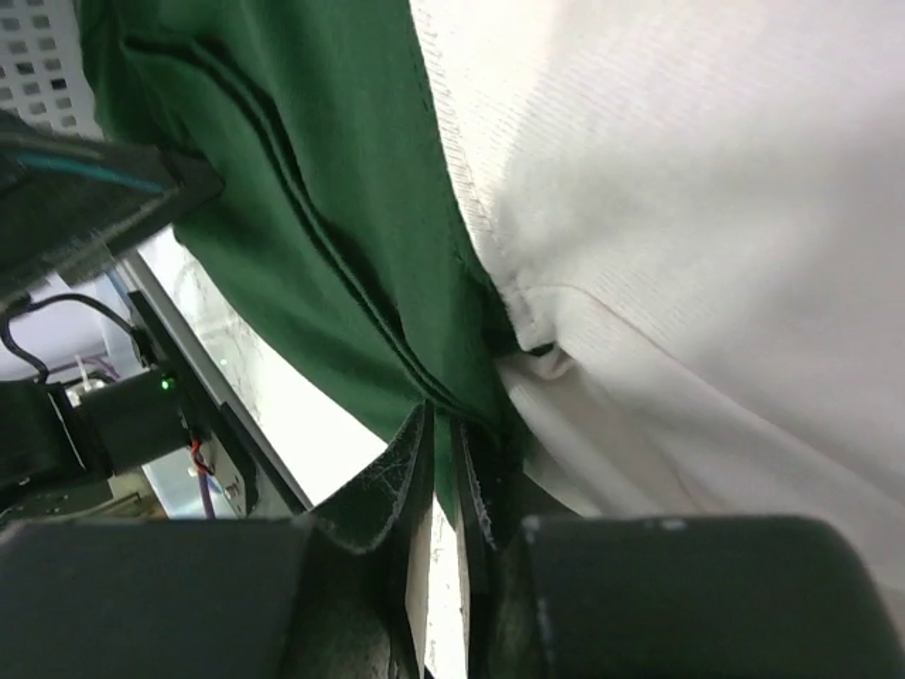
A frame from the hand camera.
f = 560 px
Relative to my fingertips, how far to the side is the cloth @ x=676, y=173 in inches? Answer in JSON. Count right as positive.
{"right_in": 1.2}
